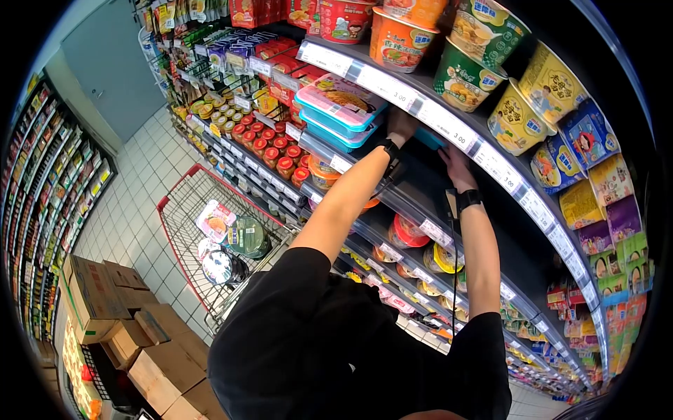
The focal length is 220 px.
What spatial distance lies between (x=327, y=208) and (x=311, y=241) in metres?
0.068

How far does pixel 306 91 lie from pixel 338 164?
0.678ft

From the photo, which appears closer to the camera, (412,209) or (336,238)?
(336,238)

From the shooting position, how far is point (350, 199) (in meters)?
0.378

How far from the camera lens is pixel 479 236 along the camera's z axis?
366mm

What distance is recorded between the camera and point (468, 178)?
1.391 ft

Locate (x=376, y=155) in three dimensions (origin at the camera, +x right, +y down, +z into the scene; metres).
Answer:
(0.089, -0.109, 0.423)

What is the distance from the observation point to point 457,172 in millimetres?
446

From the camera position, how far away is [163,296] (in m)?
1.309

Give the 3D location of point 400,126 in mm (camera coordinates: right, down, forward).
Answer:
(165, -200, 480)

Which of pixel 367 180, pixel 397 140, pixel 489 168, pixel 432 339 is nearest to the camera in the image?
pixel 489 168

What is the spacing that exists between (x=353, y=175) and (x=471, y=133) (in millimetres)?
220

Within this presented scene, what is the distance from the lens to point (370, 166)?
406 millimetres

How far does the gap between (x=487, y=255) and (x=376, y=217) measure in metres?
0.490

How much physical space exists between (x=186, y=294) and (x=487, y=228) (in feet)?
6.146

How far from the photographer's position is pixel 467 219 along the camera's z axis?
0.404 m

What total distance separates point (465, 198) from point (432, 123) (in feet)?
0.725

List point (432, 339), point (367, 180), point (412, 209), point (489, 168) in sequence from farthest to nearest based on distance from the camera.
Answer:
point (432, 339), point (412, 209), point (367, 180), point (489, 168)

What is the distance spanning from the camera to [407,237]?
69.5cm

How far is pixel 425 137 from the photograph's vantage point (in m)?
0.562

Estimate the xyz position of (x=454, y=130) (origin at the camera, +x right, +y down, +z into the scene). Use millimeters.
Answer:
(185, -120, 277)

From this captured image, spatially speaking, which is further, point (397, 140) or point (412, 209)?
point (412, 209)

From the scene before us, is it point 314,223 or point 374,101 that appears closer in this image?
point 314,223
